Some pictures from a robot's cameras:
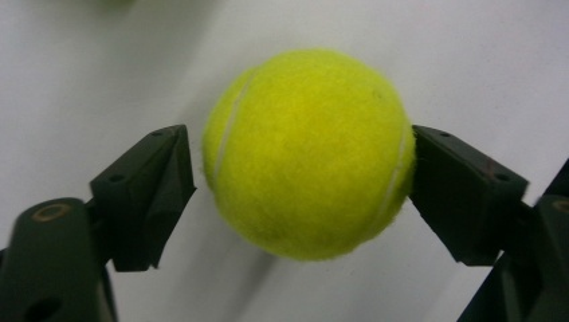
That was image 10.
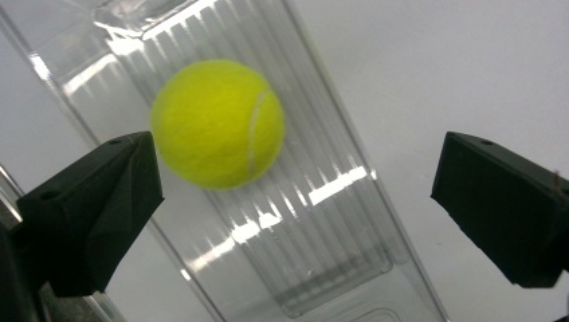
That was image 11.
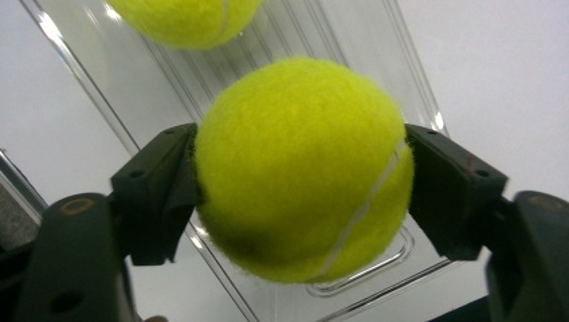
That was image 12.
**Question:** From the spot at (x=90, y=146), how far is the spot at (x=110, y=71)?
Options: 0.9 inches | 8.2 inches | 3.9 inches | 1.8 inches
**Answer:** 1.8 inches

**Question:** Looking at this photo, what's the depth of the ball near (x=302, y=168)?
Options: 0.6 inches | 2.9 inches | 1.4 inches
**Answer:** 2.9 inches

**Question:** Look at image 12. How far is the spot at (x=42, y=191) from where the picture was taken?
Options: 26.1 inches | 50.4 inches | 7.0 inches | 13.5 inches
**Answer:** 7.0 inches

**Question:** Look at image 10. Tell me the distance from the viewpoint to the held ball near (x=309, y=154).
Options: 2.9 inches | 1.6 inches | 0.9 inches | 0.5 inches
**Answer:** 2.9 inches

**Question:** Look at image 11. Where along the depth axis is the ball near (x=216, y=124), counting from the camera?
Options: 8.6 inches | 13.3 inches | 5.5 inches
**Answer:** 5.5 inches

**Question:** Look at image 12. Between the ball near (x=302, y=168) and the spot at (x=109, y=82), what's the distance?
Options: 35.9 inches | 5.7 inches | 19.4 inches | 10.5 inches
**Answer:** 5.7 inches

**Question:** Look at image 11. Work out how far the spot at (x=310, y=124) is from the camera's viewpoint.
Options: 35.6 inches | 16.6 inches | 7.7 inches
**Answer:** 7.7 inches

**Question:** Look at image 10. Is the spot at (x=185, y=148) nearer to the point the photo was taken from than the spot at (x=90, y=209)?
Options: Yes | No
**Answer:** No

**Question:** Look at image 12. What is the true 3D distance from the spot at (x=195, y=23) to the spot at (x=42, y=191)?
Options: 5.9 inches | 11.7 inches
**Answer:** 5.9 inches

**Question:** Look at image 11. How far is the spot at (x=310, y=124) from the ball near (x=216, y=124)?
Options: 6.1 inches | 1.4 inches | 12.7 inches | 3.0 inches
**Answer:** 3.0 inches

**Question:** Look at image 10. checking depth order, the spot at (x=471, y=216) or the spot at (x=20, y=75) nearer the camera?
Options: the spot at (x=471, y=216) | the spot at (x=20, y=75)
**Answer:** the spot at (x=471, y=216)

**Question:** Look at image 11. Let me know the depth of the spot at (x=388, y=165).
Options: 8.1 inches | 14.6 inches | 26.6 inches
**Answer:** 8.1 inches

